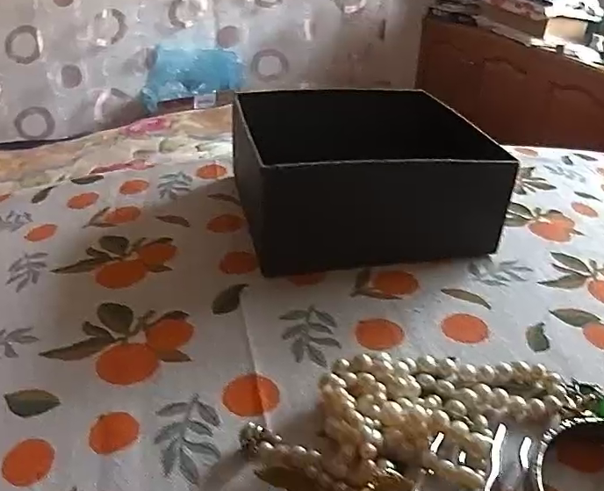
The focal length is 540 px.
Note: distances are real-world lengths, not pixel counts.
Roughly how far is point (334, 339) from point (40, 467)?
0.126m

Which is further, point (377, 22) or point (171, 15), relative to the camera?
point (377, 22)

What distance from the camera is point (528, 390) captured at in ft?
0.632

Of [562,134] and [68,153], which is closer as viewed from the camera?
[68,153]

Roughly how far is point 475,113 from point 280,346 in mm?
2001

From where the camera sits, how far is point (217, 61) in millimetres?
2007

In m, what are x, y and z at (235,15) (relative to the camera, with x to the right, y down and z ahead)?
(-0.281, -0.918, 1.996)

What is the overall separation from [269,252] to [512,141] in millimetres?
1789

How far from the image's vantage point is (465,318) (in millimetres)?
233

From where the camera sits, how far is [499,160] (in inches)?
9.83

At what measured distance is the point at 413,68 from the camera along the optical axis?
2300mm

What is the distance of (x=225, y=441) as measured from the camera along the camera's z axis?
174 mm

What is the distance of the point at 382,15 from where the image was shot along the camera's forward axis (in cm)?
213.6

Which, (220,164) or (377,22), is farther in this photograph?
(377,22)

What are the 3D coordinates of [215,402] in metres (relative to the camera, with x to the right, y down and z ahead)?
(-0.032, 0.056, 0.189)

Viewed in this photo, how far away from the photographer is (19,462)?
0.536ft

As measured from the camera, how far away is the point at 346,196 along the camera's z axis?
0.242 m

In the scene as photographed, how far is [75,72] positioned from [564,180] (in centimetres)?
192.3

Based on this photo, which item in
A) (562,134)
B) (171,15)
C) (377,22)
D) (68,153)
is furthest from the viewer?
(377,22)

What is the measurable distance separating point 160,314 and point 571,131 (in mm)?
1648

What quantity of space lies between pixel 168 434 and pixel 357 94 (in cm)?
24.9

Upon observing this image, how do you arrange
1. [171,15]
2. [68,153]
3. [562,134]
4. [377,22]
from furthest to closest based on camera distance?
[377,22]
[171,15]
[562,134]
[68,153]

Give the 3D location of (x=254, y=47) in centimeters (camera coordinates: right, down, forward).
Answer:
(-20.8, -79.9, 206.9)
